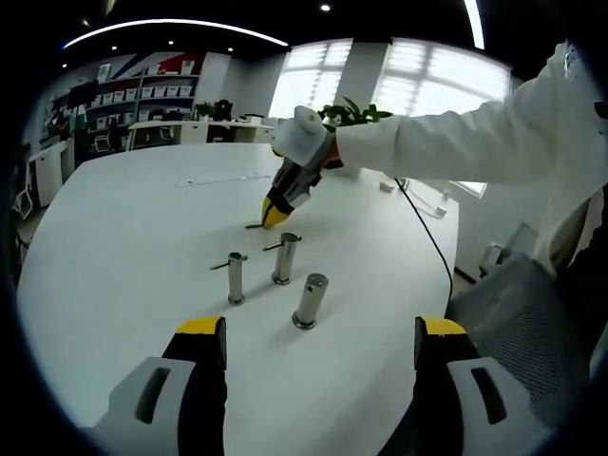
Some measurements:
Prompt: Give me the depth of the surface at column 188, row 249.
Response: 24.2cm.

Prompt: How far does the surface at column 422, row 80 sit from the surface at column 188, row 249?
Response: 291.8cm.

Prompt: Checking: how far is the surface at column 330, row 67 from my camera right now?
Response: 260.2cm.

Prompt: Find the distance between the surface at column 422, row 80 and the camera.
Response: 175.9cm.

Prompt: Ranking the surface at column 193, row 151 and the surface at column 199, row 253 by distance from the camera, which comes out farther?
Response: The surface at column 193, row 151.

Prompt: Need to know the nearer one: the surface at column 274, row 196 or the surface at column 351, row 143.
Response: The surface at column 351, row 143.

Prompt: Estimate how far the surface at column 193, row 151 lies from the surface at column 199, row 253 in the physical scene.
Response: 69.3cm.

